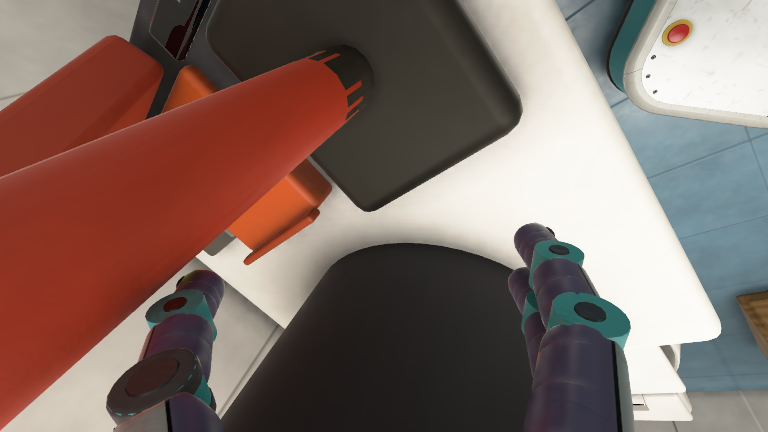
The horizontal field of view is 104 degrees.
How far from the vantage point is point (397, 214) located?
1.161 feet

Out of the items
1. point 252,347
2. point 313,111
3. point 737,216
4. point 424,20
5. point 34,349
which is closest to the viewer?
point 34,349

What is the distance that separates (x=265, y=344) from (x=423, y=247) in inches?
17.94

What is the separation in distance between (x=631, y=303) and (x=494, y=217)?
178mm

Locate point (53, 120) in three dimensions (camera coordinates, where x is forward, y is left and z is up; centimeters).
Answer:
(19.2, 21.0, 6.1)

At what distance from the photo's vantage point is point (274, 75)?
0.150 meters

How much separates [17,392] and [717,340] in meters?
2.059

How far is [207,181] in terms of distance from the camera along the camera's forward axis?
0.328 ft

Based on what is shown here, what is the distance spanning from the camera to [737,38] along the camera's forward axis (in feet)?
1.975

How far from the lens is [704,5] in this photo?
0.590m

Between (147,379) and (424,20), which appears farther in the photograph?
(424,20)

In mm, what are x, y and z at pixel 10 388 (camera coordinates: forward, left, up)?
(61, 76, -35)

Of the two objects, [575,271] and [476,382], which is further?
[476,382]

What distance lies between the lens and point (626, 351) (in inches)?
36.17

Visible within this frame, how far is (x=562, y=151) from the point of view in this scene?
0.256m

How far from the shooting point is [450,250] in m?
0.353

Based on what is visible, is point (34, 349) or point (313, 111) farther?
point (313, 111)

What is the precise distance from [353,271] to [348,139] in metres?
0.169

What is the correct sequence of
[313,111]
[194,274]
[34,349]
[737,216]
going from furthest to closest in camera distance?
[737,216] → [313,111] → [194,274] → [34,349]

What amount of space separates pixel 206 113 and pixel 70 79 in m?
0.187

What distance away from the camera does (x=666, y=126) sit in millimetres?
926

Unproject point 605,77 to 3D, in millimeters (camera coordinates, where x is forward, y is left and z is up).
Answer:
(901, -661, 413)

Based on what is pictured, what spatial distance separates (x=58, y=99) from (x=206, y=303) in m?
0.214
